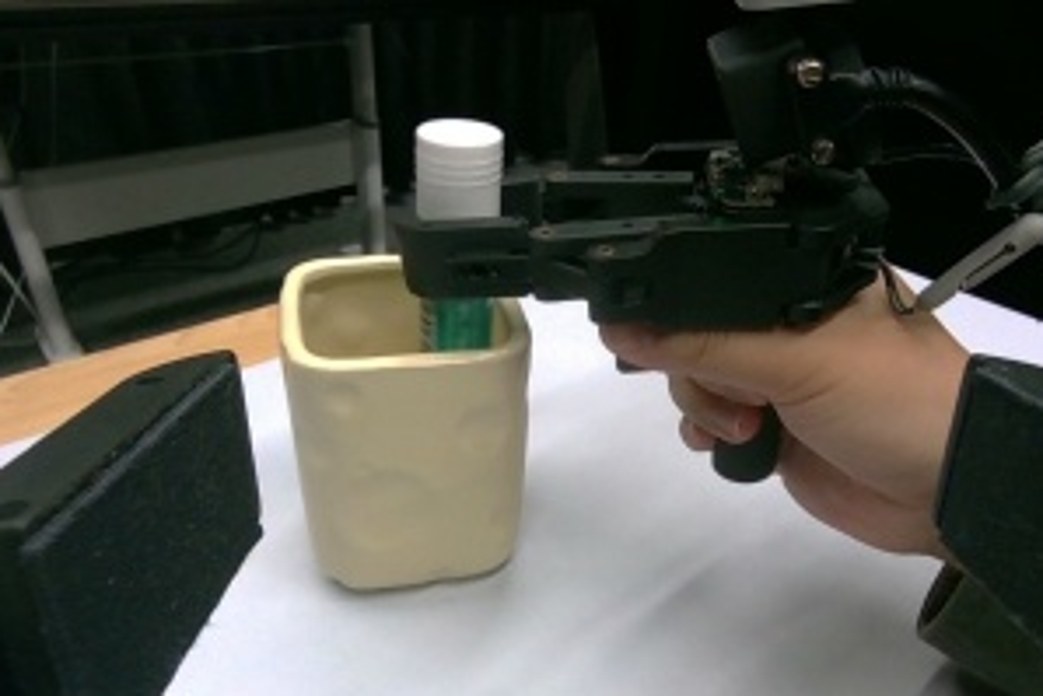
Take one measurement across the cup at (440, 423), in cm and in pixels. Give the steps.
Physical size ≈ 8.0 cm
Opposite edges: (292, 423), (526, 423)
Apparent size = 526 - 292 = 234 px
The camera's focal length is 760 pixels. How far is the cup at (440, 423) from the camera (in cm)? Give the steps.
Distance from the camera = focal length · physical size / apparent size = 760 · 8.0 / 234 = 26.0 cm
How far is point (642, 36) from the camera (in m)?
1.387
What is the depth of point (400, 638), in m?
0.286
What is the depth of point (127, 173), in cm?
156.8
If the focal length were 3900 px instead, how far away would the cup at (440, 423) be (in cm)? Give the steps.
Distance from the camera = focal length · physical size / apparent size = 3900 · 8.0 / 234 = 133.3 cm
